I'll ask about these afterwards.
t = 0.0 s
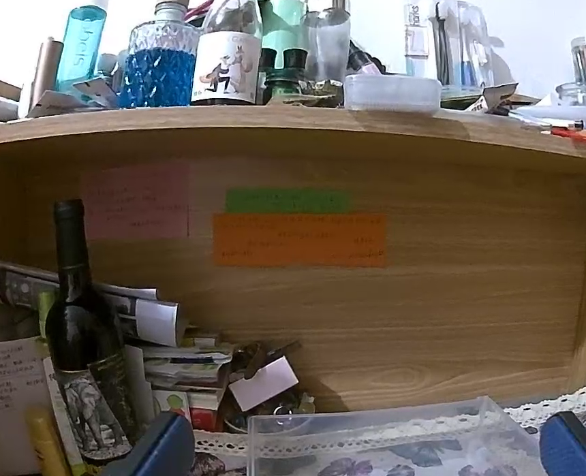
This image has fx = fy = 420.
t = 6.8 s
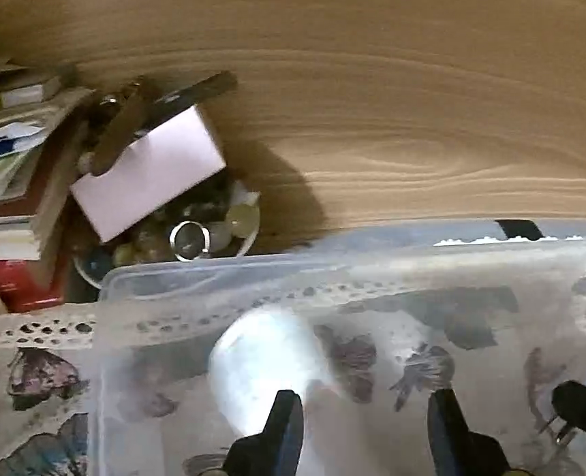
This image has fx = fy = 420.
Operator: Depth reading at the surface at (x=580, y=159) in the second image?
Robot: The surface at (x=580, y=159) in the second image sits 32.1cm from the camera.
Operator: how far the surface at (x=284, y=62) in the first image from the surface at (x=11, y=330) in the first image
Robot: From the surface at (x=284, y=62) in the first image to the surface at (x=11, y=330) in the first image it is 38.0cm.
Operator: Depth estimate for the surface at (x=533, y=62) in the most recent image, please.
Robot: The picture puts the surface at (x=533, y=62) in the most recent image at a depth of 25.3cm.
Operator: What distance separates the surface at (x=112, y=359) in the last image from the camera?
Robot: Relative to the camera, the surface at (x=112, y=359) in the last image sits at a depth of 13.3cm.
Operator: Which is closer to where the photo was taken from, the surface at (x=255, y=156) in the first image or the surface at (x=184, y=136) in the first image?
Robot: Measured from the camera, the closer of the surface at (x=255, y=156) in the first image and the surface at (x=184, y=136) in the first image is the surface at (x=184, y=136) in the first image.
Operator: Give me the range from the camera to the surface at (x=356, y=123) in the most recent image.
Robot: The z-distance from the camera to the surface at (x=356, y=123) in the most recent image is 27.3cm.
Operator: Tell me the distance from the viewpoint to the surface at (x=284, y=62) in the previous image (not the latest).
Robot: The estimated depth of the surface at (x=284, y=62) in the previous image (not the latest) from the camera is 36.5cm.
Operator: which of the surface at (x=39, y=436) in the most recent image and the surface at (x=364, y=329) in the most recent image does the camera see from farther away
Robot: Measured from the camera, the farther of the surface at (x=39, y=436) in the most recent image and the surface at (x=364, y=329) in the most recent image is the surface at (x=364, y=329) in the most recent image.
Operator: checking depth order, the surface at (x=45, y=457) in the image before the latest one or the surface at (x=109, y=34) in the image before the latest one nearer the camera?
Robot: Comparing the surface at (x=45, y=457) in the image before the latest one and the surface at (x=109, y=34) in the image before the latest one, the smaller distance from the camera belongs to the surface at (x=45, y=457) in the image before the latest one.
